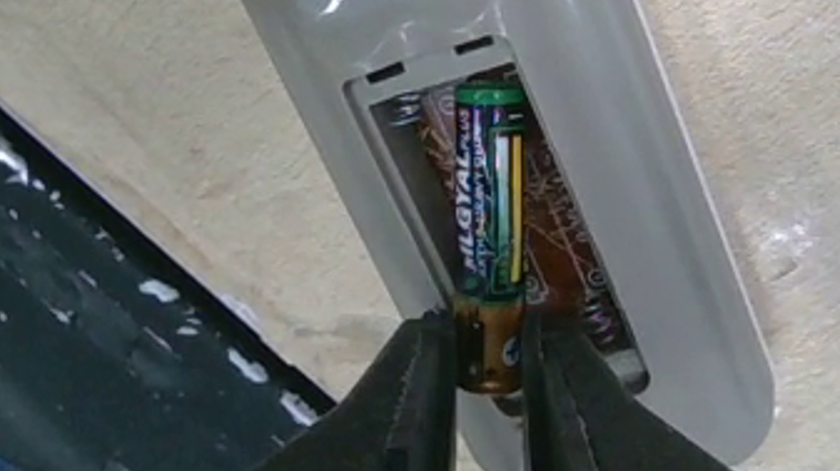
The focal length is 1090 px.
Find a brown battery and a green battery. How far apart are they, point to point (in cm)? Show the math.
Brown battery: pixel (489, 322), depth ≈ 14.4 cm
Green battery: pixel (489, 98), depth ≈ 13.8 cm
Gap in the image plane ≈ 3.0 cm
Depth gap = 14.4 − 13.8 = 0.6 cm
Total distance = √(gap in the image plane² + depth gap²) = √(3.0² + 0.6²) = 3.1 cm
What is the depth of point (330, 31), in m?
0.139
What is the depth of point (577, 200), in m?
0.143
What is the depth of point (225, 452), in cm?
20.0
